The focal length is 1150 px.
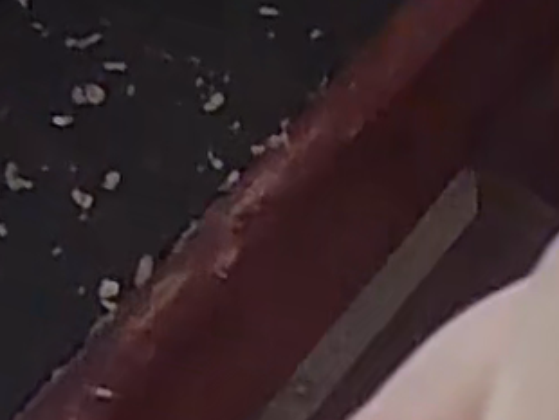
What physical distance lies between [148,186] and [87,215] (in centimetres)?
1.2

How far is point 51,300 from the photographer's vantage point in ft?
0.68

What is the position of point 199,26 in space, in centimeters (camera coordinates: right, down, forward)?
(-1.6, -3.7, 23.3)

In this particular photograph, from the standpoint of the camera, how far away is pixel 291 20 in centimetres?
23.2

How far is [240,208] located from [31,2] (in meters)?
0.07

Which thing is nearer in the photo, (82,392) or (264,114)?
(82,392)

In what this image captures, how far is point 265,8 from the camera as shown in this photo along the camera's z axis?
23.3cm

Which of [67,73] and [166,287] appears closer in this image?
[166,287]

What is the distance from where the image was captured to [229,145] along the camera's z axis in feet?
0.72

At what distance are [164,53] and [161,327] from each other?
0.06m

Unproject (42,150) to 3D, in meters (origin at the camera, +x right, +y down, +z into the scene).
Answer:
(-0.045, -0.011, 0.223)

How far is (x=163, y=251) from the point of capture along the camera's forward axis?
0.689ft

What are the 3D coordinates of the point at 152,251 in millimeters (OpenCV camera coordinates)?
(-23, 8, 211)

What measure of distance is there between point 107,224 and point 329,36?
58mm

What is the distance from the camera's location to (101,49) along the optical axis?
233 mm

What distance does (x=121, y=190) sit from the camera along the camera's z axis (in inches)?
8.58

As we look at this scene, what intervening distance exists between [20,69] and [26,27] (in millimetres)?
11

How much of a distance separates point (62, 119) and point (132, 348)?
0.05 metres

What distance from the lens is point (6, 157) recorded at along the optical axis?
224 mm

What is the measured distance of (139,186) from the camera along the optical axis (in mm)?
218

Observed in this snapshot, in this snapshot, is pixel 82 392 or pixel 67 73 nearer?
pixel 82 392
